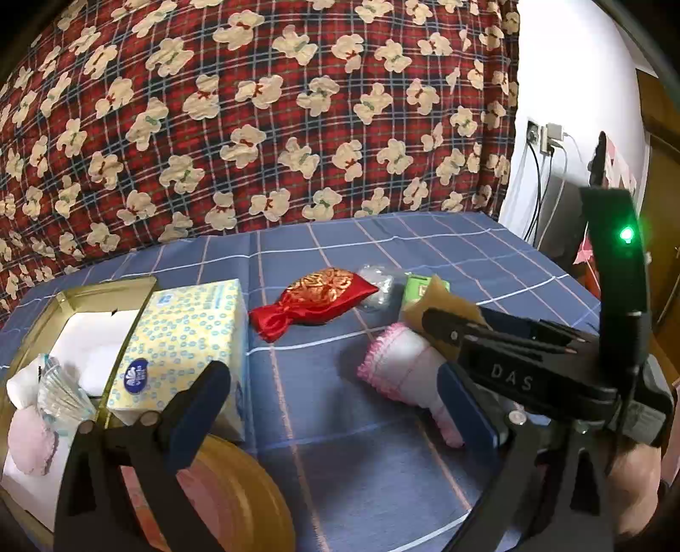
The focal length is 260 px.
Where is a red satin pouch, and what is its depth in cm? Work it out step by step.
Position in the image: (317, 297)
Edges: (257, 331), (358, 275)
Apparent size = √((358 − 257)² + (331 − 275)²) = 115 px
Physical size ≈ 10.9 cm
Distance = focal length × physical size / apparent size = 260 × 10.9 / 115 = 24.6 cm
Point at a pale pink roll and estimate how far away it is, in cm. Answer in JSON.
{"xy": [400, 364], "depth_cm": 15.8}
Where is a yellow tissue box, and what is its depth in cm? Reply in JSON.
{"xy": [190, 326], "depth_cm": 16.7}
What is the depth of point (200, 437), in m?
0.073
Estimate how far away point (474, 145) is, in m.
0.468
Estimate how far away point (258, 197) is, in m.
0.422
